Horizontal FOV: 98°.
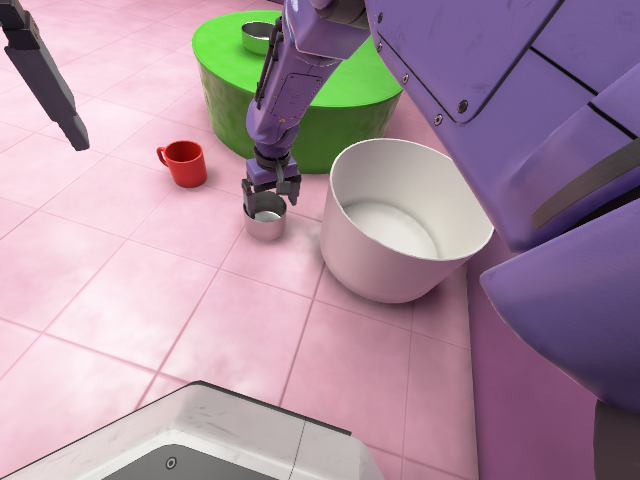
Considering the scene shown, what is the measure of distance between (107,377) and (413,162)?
0.75 m

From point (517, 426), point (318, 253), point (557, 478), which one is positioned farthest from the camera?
point (318, 253)

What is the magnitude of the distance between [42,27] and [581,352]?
181.7cm

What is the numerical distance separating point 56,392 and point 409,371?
23.91 inches

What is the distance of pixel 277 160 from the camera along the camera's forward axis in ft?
1.64

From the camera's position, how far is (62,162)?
2.379ft

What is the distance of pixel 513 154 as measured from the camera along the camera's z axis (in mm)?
79

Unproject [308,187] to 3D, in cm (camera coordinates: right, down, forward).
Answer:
(-3.3, -15.3, 80.7)

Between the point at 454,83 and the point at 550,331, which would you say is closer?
the point at 550,331

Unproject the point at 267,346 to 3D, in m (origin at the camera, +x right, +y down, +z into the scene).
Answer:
(-0.101, 0.205, 0.533)

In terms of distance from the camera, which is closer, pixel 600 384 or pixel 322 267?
pixel 600 384

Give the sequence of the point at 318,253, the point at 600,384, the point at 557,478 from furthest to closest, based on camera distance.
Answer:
the point at 318,253
the point at 557,478
the point at 600,384

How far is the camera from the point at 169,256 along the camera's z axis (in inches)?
24.15

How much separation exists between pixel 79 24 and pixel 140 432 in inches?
66.00

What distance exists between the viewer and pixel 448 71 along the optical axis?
0.10 m

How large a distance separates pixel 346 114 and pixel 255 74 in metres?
0.25

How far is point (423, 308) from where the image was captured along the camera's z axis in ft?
2.07

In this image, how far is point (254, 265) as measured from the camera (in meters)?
0.63

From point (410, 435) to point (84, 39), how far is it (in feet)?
5.62

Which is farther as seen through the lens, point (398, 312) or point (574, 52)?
point (398, 312)

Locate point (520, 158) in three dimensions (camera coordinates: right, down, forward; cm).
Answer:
(5.5, -2.3, 7.7)

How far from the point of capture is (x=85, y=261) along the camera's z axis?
578 mm

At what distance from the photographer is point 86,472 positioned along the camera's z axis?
0.728ft
